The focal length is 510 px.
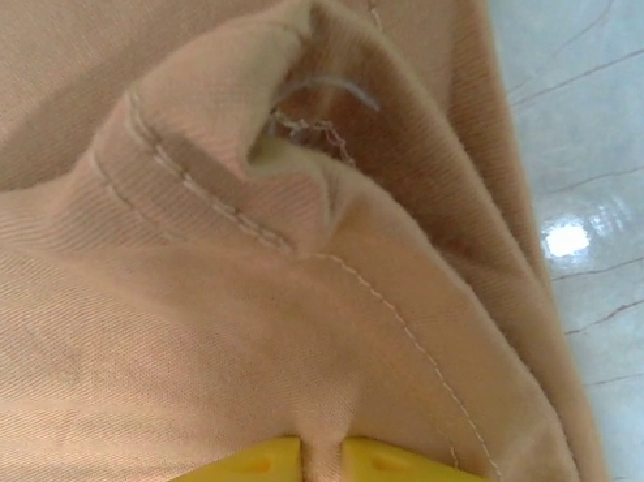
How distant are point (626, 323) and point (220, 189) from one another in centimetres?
6.1

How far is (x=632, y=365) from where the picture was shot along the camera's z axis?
0.078 meters

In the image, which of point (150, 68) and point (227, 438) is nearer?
point (150, 68)

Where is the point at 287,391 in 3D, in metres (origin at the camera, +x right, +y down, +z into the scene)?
(-0.005, 0.023, 0.078)

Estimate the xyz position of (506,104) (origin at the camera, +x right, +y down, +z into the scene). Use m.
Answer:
(0.022, -0.016, 0.061)

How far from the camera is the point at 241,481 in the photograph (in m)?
0.071

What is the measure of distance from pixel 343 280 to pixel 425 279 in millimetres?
11

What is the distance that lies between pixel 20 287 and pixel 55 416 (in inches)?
1.01

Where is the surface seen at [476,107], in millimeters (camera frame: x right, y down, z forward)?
(18, -16, 61)

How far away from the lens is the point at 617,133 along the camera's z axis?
0.062m

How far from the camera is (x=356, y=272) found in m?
0.067

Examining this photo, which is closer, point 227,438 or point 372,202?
point 372,202

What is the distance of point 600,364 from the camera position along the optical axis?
7.8 centimetres

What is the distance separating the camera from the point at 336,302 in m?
0.070

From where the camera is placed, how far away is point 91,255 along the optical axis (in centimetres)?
6.8

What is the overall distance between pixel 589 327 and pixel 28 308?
84 millimetres

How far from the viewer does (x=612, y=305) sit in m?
0.073

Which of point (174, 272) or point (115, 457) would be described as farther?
point (115, 457)

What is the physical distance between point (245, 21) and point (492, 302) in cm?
4.7

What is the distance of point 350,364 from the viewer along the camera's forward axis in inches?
2.95
